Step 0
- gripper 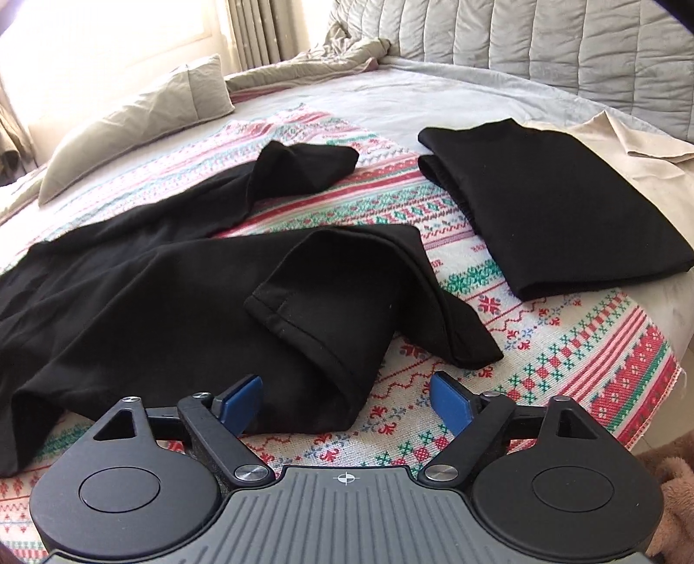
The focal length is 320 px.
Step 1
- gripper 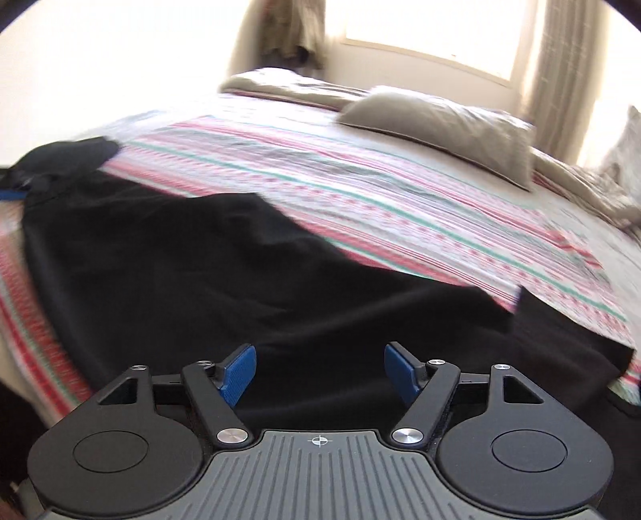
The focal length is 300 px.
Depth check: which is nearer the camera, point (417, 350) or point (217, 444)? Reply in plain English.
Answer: Between point (217, 444) and point (417, 350), the nearer to the camera turns out to be point (217, 444).
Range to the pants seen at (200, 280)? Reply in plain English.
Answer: The z-distance from the camera to the pants seen at (200, 280) is 26.9 cm.
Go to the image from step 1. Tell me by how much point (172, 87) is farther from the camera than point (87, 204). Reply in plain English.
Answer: The camera's distance to point (172, 87) is greater than its distance to point (87, 204) by 113.1 cm.
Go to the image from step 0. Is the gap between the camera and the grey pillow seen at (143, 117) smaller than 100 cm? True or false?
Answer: true
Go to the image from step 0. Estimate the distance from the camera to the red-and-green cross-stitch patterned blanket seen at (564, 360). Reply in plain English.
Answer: In camera coordinates, the red-and-green cross-stitch patterned blanket seen at (564, 360) has a depth of 14.9 cm.
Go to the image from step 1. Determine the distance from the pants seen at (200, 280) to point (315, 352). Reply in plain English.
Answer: The pants seen at (200, 280) and point (315, 352) sit about 13.0 cm from each other.
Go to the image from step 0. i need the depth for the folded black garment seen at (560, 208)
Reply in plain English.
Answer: The distance between the lens and the folded black garment seen at (560, 208) is 22.7 cm.
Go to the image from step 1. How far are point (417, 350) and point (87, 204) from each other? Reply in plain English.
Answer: Measured point to point, point (417, 350) and point (87, 204) are 47.0 cm apart.
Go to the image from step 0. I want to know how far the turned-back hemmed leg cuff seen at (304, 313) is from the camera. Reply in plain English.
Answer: The distance between the camera and the turned-back hemmed leg cuff seen at (304, 313) comes out to 17.4 cm.
